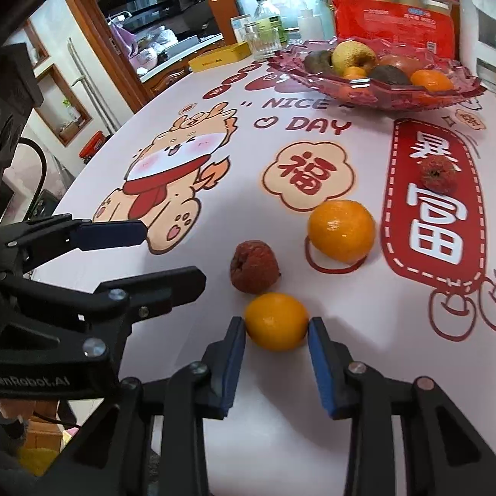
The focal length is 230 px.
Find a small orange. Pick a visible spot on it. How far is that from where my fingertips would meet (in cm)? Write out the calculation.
Where the fingertips would meet: at (278, 326), depth ≈ 12.9 cm
Small orange: at (276, 321), depth ≈ 11.0 cm
Forward = object depth − fingertip depth = 11.0 − 12.9 = -1.9 cm
Right of the fingertips ≈ -0.1 cm
Down from the fingertips ≈ -0.8 cm
Straight-line distance = √(forward² + right² + down²) = √((-1.9)² + (-0.1)² + (-0.8)²) = 2.1 cm
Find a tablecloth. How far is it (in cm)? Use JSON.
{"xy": [409, 343], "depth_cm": 11.5}
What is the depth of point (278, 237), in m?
0.167
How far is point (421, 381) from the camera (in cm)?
6.3
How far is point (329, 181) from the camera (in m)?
0.181
